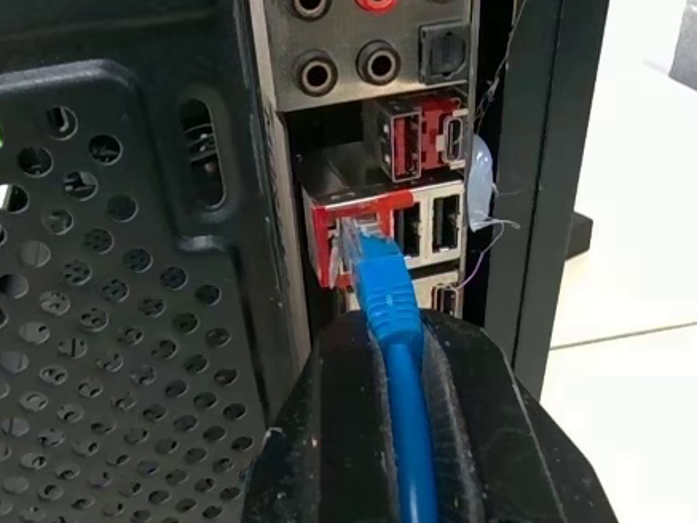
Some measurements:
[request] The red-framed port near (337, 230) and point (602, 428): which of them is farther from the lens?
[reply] Point (602, 428).
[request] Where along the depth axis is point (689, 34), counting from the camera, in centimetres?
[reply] Approximately 62.4 cm.
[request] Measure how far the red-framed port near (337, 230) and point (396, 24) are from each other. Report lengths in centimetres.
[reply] Approximately 3.9 cm.
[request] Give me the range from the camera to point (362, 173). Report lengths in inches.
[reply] Approximately 4.9 in.
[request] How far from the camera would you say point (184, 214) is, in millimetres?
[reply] Approximately 108 mm.
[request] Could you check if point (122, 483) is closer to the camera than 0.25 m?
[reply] Yes.
